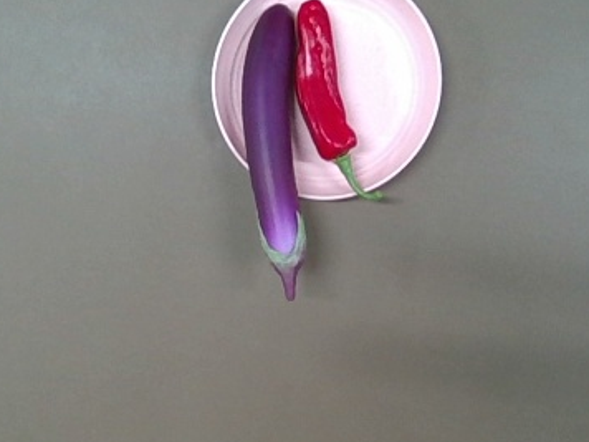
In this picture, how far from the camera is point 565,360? Around 60.7 cm
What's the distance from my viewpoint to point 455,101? Around 58.6 cm
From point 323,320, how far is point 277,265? Around 10.3 cm
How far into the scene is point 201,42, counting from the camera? Around 58.5 cm
